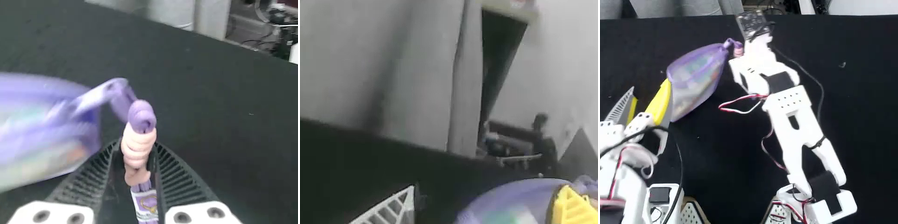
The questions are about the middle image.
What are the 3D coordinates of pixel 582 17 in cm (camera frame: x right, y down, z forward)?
(58.2, -40.9, 171.0)

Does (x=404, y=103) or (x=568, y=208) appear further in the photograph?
(x=404, y=103)

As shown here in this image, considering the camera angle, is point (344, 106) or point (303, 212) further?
point (344, 106)

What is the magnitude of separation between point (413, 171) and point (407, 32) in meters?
0.241

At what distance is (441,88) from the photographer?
68.2cm

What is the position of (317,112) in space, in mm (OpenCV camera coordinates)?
(-224, 0, 679)

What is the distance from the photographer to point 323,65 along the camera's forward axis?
0.637 meters

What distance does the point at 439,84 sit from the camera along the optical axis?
67.9 centimetres

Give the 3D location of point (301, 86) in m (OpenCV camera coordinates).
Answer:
(-0.242, -0.042, 0.655)

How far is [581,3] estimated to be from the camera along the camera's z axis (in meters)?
1.686

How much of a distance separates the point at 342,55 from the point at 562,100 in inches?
57.21

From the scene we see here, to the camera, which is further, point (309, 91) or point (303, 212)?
point (309, 91)

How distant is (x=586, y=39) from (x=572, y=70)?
14.9 centimetres

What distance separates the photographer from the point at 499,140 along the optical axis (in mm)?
1727

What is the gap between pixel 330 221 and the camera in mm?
427

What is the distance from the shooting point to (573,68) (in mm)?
1812

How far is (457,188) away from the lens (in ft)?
1.715

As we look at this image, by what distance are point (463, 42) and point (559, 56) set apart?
1239 mm

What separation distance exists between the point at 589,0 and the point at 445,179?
141.3cm

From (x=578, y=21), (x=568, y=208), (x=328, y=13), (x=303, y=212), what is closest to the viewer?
(x=568, y=208)

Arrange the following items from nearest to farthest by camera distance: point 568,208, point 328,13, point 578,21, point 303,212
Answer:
1. point 568,208
2. point 303,212
3. point 328,13
4. point 578,21

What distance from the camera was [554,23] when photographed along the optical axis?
5.689ft

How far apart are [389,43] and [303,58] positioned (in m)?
0.136
